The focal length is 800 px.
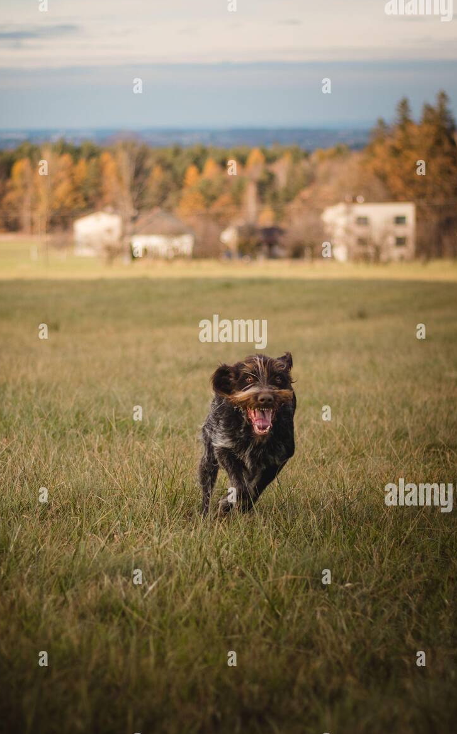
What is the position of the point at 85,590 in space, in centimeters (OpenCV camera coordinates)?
(-82, 128, 455)

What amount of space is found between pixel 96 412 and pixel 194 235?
69.9m

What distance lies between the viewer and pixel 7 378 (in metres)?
12.3

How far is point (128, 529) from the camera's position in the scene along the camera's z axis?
5.57 metres

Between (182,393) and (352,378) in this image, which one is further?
(352,378)

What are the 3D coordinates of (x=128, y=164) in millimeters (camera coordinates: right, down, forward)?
(-9686, -19651, 77103)

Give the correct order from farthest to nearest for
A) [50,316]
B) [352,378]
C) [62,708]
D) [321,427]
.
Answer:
[50,316] > [352,378] > [321,427] > [62,708]

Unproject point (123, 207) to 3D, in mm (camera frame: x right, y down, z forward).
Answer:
(-10128, -15333, 76324)

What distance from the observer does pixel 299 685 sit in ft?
12.3

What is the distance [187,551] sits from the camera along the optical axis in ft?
16.6

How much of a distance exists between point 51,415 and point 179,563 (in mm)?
4888

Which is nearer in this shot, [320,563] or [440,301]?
[320,563]

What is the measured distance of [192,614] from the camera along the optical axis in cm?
429

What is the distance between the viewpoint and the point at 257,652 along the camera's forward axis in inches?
156

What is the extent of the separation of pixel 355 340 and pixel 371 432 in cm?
1053

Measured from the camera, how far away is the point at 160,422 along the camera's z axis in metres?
8.78

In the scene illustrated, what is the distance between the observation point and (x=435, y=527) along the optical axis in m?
5.73

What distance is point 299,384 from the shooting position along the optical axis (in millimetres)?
12449

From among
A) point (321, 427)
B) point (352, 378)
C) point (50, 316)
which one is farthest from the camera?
point (50, 316)

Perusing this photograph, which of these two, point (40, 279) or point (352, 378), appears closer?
point (352, 378)

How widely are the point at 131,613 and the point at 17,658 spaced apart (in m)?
0.65

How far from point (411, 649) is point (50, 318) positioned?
2140cm

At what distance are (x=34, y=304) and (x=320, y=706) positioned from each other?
85.5ft
